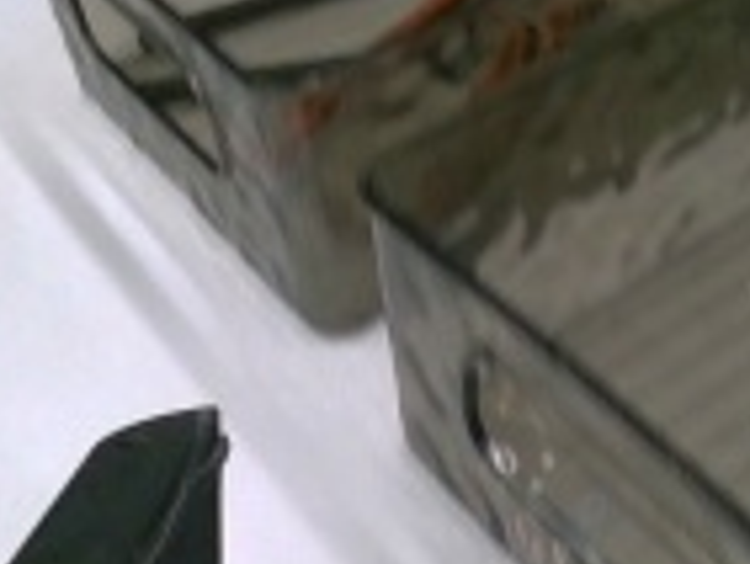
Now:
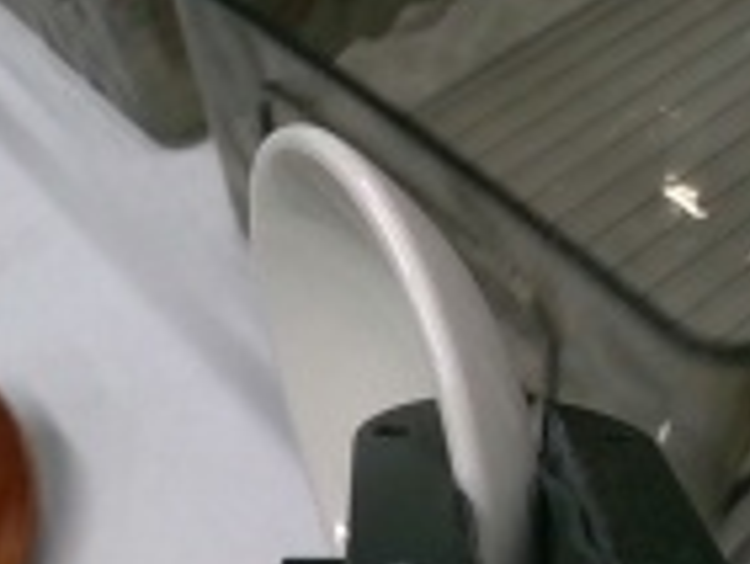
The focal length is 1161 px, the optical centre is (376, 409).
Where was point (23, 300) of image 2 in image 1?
hidden
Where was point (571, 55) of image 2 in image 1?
out of view
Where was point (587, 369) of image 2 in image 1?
out of view
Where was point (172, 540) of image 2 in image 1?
out of view
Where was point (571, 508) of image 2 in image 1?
on the gripper
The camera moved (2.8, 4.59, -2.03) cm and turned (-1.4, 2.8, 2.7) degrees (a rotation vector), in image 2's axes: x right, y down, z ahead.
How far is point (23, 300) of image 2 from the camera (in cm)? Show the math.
Match in image 1: hidden, so can't triangulate
Depth by eye ~ 28.3 cm
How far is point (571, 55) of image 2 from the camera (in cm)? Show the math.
Match in image 1: out of view, so can't triangulate
Depth by eye ~ 31.7 cm
